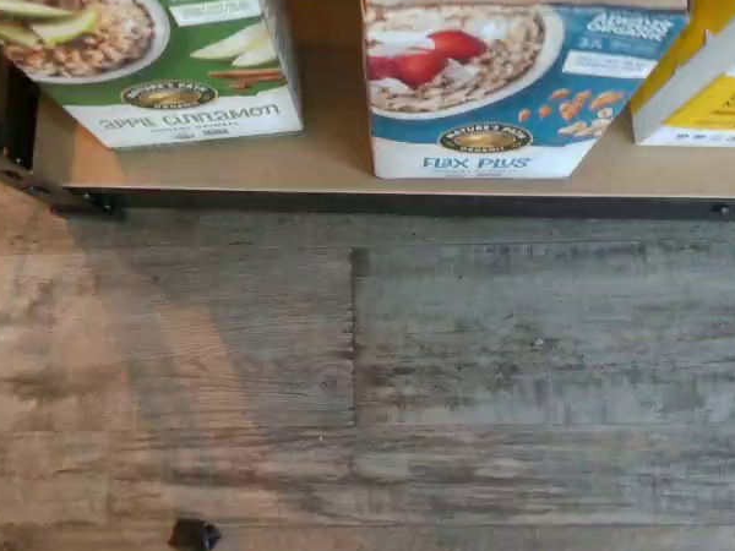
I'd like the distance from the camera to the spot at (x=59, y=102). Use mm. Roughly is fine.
About 400 mm

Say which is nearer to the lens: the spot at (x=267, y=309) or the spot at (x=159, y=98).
The spot at (x=159, y=98)

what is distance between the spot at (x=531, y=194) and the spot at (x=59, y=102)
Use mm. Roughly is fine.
About 282 mm

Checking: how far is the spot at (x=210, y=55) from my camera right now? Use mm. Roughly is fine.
About 362 mm

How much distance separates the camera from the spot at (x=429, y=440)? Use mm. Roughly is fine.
About 534 mm

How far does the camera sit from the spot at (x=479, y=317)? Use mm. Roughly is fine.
About 543 mm

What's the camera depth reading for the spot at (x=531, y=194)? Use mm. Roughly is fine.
About 476 mm

